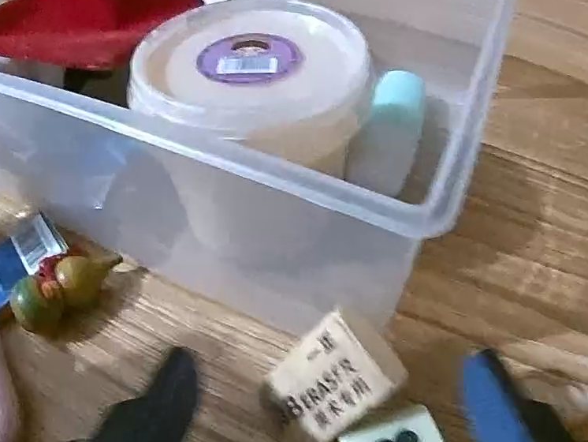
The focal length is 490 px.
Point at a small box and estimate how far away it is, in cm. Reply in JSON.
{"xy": [344, 368], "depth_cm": 10.5}
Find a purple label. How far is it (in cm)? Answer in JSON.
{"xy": [256, 58], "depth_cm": 12.1}
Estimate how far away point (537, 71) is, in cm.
24.3
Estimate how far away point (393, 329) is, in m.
0.15
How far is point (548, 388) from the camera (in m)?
0.12
